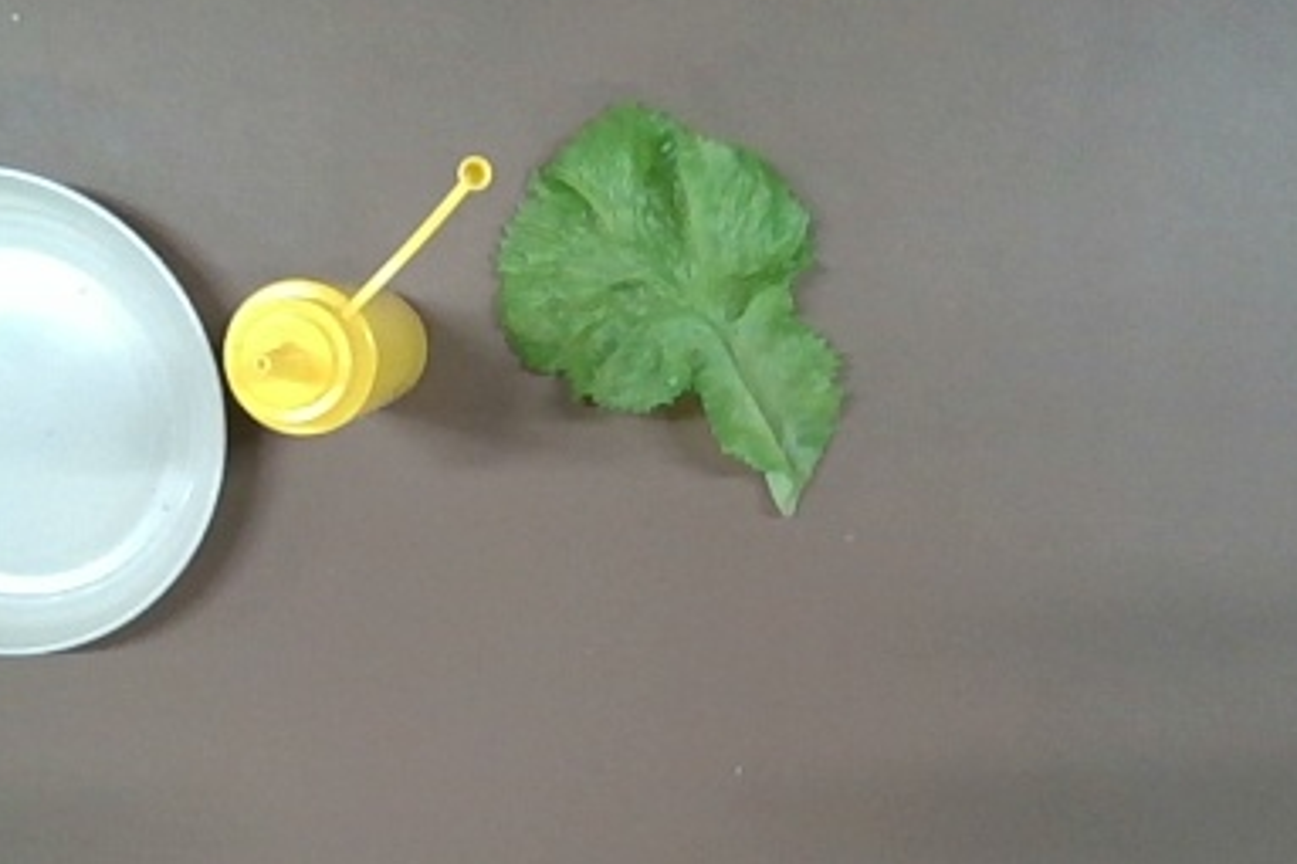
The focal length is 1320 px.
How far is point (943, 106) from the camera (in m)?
0.504
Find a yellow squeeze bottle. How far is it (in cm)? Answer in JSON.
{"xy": [320, 357], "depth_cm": 39.1}
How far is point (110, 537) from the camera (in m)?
0.558
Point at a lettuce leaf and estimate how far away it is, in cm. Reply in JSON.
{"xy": [658, 242], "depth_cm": 51.0}
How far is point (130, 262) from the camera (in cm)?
52.1
